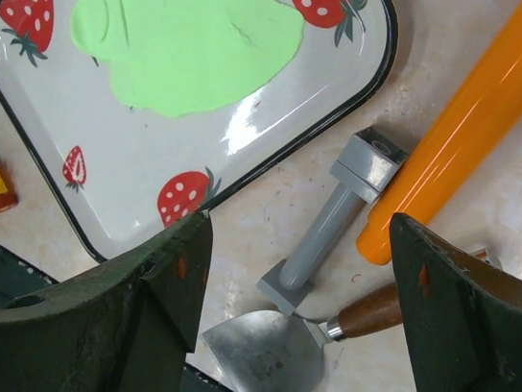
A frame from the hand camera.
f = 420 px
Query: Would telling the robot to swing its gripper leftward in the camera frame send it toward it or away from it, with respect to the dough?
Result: toward it
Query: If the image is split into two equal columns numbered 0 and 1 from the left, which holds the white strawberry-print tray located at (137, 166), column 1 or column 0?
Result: column 0
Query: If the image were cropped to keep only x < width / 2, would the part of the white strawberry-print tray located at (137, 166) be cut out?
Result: no
